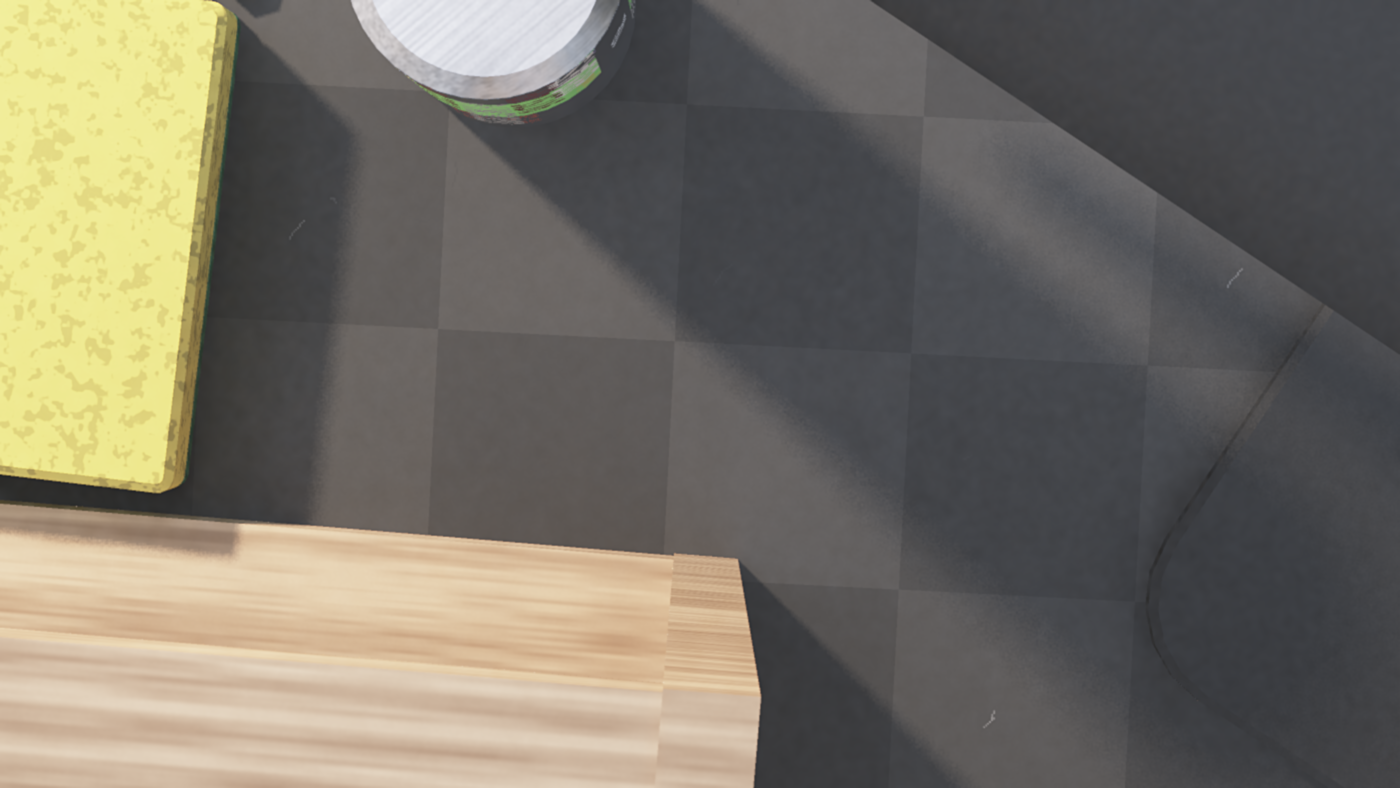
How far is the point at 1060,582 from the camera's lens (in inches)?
35.62

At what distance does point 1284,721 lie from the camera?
2.938 feet

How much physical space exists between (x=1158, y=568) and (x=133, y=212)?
0.770ft

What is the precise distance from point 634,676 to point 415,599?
0.050 metres

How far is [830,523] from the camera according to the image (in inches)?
35.60

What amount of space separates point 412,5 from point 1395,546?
0.264 m

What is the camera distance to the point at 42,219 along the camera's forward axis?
0.873 metres

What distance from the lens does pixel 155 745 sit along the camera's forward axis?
58.9cm

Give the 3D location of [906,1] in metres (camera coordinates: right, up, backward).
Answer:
(0.039, 0.074, -0.777)

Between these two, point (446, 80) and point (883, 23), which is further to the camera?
point (883, 23)

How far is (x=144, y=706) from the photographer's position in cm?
58.8

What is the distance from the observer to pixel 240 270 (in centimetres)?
90.3

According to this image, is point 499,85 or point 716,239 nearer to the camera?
point 499,85

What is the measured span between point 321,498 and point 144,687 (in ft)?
1.038

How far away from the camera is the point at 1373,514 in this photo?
0.894 meters

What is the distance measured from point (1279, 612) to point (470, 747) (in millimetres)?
345

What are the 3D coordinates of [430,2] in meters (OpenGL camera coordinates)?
(-0.050, 0.073, -0.768)

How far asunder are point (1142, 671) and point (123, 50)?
0.260 meters

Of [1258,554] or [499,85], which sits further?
[1258,554]

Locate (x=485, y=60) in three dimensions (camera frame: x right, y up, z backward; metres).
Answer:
(-0.040, 0.062, -0.768)

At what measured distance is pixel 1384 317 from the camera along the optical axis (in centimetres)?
77.2
